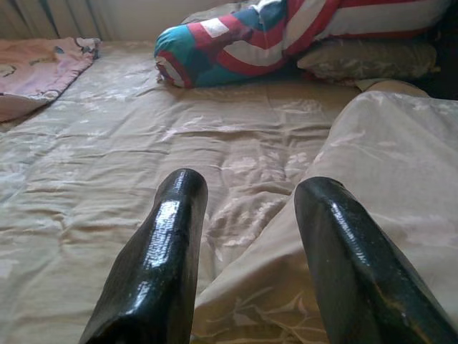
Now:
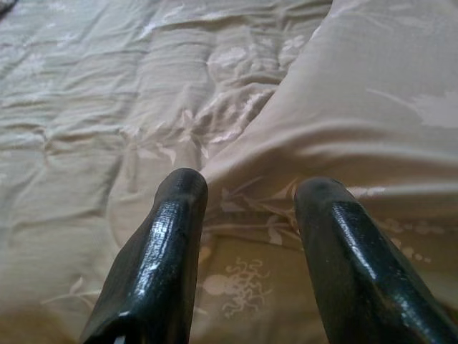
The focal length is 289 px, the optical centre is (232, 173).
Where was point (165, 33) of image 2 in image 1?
[185, 138]
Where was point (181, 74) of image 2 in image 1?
hidden
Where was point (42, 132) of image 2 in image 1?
[61, 219]
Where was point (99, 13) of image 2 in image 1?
[128, 115]
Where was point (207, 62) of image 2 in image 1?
[221, 168]
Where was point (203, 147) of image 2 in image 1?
[217, 250]
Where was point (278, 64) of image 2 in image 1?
[285, 176]
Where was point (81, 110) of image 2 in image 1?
[102, 201]
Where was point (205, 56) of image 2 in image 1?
[219, 162]
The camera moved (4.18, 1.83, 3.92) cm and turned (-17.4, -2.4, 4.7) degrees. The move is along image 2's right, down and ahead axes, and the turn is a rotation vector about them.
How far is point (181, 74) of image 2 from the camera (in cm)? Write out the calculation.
Match in image 1: hidden, so can't triangulate
Estimated depth ≈ 53.1 cm
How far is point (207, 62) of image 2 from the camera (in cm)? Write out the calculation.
Match in image 1: (221, 168)
Lens distortion: small
Corrected for the turn = (221, 168) rotated by (17.4, 2.4, -4.7) degrees = (229, 78)
Shift in x = 229 - 207 = 22 px
Pixels from centre = 229 - 232 = -3 px
Depth = (focal length * move right - pixels from centre * move ahead) / shift = (289 * 4.18 - (-3) * 3.92) / 22 = (1208.02 - (-11.76)) / 22 = 1219.78 / 22 = 55.4 cm
